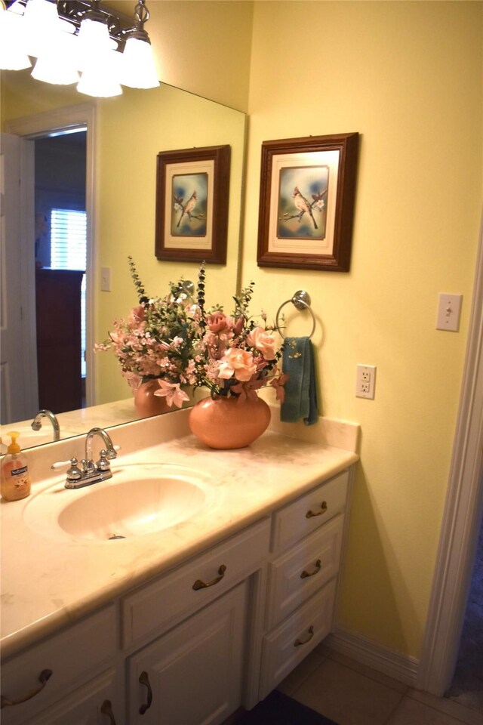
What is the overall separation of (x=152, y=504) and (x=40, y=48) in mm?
1243

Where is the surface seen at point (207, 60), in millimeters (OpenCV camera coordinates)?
(-119, -1049, 1908)

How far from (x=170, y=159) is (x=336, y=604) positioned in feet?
5.58

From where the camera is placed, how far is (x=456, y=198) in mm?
1642

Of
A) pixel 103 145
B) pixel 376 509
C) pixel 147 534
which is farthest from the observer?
pixel 376 509

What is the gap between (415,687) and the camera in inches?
74.5

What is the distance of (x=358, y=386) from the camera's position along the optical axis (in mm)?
1893

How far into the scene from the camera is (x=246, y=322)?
1.95m

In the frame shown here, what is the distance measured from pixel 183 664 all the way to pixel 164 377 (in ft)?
2.82

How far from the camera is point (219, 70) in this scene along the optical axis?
195cm

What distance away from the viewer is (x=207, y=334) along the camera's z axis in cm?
177

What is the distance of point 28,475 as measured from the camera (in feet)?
4.53

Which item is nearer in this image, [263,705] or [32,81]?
[32,81]

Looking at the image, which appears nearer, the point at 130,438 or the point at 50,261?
the point at 50,261

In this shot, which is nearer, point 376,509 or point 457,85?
point 457,85

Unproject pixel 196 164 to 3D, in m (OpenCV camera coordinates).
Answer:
(-0.16, -0.70, 1.96)

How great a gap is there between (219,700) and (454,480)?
95cm

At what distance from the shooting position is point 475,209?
162cm

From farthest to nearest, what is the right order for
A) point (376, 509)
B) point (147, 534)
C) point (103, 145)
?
point (376, 509), point (103, 145), point (147, 534)

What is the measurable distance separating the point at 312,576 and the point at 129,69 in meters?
1.67

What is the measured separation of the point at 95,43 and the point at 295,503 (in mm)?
1414

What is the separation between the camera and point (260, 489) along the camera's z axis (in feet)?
5.02

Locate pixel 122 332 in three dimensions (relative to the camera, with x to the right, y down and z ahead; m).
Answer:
(-0.37, -0.09, 1.72)
